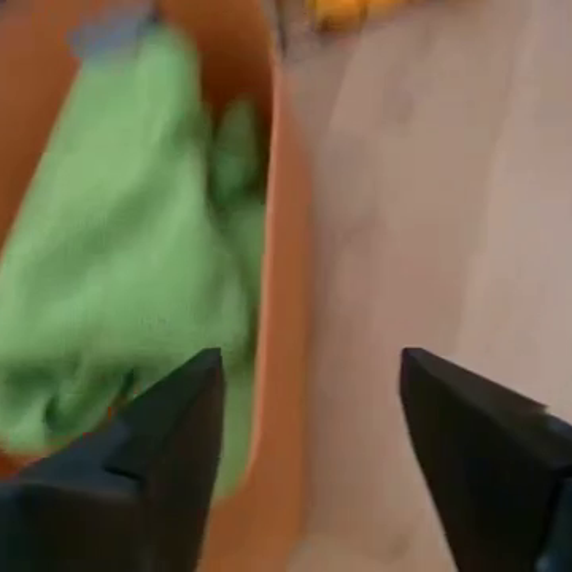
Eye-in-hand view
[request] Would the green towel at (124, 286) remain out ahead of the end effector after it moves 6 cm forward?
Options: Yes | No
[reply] Yes
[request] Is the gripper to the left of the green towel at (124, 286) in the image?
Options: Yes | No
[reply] No
